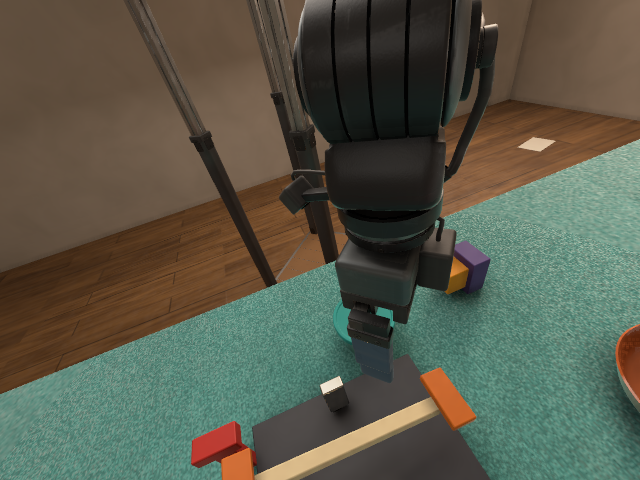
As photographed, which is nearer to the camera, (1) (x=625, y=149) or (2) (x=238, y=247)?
(1) (x=625, y=149)

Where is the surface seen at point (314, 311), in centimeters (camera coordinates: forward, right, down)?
(54.6, -1.1, 14.8)

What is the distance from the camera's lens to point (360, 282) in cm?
17.4

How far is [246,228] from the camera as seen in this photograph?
1138mm

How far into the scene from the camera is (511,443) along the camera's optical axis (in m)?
0.335

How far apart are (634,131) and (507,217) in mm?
2759

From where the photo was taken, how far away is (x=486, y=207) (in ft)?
2.251

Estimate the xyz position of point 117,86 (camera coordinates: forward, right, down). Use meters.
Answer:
(2.022, -1.553, -1.177)

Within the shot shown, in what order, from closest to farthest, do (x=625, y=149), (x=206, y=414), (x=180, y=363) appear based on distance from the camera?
(x=206, y=414)
(x=180, y=363)
(x=625, y=149)

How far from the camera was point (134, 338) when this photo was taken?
155.8 cm

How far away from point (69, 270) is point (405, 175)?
10.108 ft

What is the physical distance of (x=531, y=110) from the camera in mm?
2886

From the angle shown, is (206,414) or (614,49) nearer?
(206,414)

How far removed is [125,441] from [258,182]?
2.586 metres

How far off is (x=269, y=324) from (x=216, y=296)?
1285mm

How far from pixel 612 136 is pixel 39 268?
16.731 ft

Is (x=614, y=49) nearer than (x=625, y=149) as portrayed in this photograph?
No

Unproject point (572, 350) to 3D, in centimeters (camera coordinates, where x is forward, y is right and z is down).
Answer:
(40.0, 38.3, 16.8)

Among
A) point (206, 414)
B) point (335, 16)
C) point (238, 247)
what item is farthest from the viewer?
point (238, 247)

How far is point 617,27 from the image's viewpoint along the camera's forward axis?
2206 millimetres

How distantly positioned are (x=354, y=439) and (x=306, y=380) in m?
0.170

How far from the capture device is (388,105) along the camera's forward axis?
0.112m

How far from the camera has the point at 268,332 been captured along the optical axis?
20.87 inches
